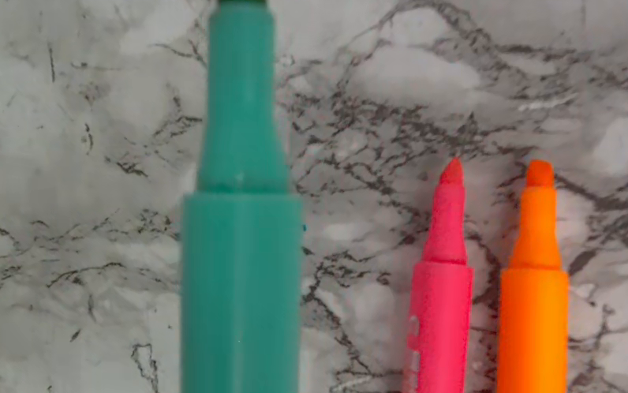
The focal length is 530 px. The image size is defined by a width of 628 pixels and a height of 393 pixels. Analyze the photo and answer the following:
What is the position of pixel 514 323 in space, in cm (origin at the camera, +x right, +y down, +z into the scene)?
(4.9, 3.1, 14.1)

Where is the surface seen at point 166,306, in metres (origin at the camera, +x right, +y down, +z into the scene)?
(-0.048, 0.034, 0.165)

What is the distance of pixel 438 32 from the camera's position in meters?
0.16

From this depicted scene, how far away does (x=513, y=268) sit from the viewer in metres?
0.14

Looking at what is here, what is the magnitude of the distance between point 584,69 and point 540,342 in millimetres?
69

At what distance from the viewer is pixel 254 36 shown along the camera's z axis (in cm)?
6.6

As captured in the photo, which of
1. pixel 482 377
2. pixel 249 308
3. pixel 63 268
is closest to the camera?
pixel 249 308

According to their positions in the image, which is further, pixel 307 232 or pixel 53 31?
pixel 53 31

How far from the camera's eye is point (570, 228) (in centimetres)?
15.3

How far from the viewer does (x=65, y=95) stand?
0.18 m

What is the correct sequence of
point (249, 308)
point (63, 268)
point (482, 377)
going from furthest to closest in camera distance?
point (63, 268) > point (482, 377) > point (249, 308)

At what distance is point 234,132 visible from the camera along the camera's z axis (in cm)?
6.4

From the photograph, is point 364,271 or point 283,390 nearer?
point 283,390

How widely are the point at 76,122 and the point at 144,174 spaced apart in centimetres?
3.2

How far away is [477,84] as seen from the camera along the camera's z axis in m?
0.16

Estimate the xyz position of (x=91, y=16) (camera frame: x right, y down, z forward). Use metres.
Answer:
(-0.078, -0.058, 0.181)

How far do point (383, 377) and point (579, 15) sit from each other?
10.5 cm

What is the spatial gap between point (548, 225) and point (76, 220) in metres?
0.14

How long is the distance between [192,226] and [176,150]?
11.3 centimetres

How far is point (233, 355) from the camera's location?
0.06 m

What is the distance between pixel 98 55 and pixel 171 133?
0.04m

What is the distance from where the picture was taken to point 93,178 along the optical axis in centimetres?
17.4
